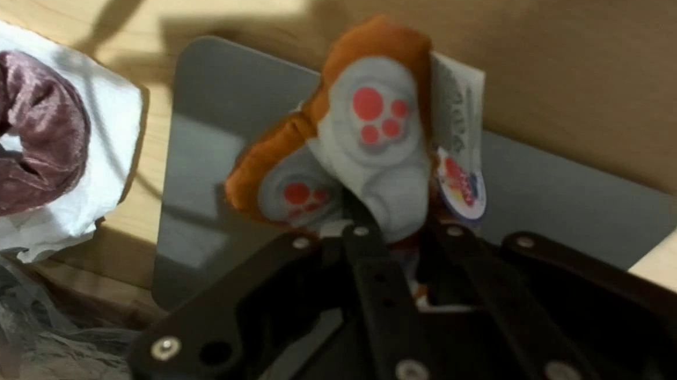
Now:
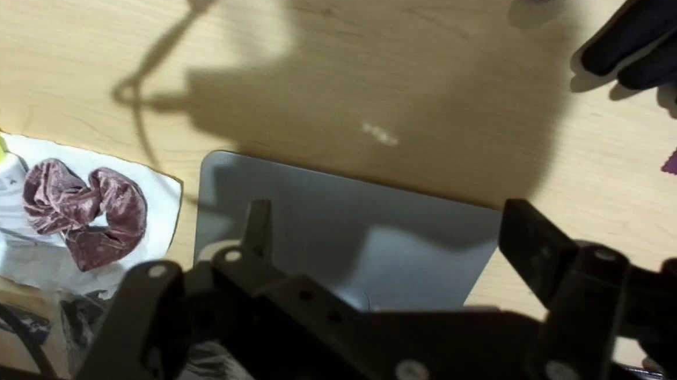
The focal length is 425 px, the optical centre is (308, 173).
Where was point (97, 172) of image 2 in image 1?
[4, 56]
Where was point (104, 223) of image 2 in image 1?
[18, 146]
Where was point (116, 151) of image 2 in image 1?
[38, 24]
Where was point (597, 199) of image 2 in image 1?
out of view
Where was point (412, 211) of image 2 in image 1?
[522, 179]
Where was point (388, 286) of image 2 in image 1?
hidden
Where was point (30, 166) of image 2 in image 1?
out of view
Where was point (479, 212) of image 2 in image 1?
[638, 192]
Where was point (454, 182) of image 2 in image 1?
[610, 135]
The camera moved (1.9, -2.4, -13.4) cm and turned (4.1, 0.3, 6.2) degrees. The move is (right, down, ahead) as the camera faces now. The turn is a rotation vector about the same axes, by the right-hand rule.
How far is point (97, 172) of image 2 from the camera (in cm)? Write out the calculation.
In image 1: (4, 56)
Lens distortion: small
Corrected for the turn = (4, 56) rotated by (-4.1, -0.3, -6.2) degrees = (-4, 121)
Disparity in x = -4 − 97 = -101 px
Pixels from centre = -4 − 308 = -312 px
Depth = (focal length × move right − pixels from centre × move ahead) / disparity = (425 × 1.9 − (-312) × (-13.4)) / (-101) = (807.5 − 4180.8) / (-101) = -3373.3 / (-101) = 33.4 cm
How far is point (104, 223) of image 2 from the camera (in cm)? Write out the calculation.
In image 1: (18, 146)
Lens distortion: small
Corrected for the turn = (18, 146) rotated by (-4.1, -0.3, -6.2) degrees = (15, 208)
Disparity in x = 15 − 104 = -89 px
Pixels from centre = 15 − 308 = -293 px
Depth = (focal length × move right − pixels from centre × move ahead) / disparity = (425 × 1.9 − (-293) × (-13.4)) / (-89) = (807.5 − 3926.2) / (-89) = -3118.7 / (-89) = 35.0 cm
